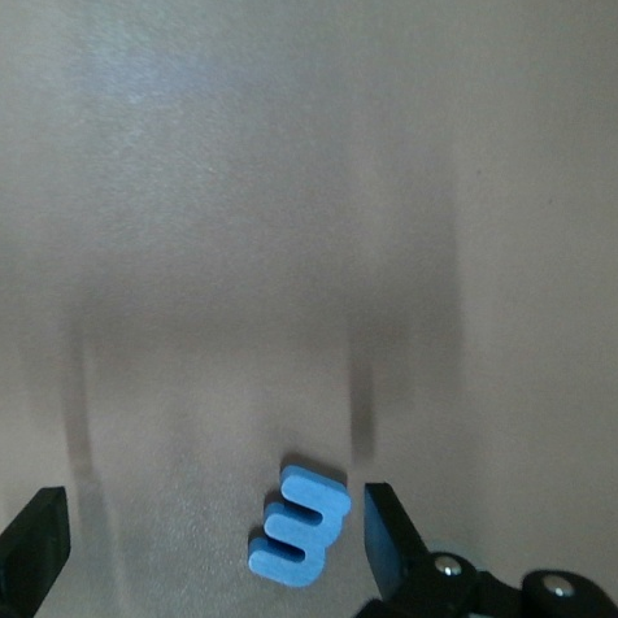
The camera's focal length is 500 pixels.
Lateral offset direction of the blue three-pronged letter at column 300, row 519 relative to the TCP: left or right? right
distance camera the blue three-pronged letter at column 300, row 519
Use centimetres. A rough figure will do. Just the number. 16
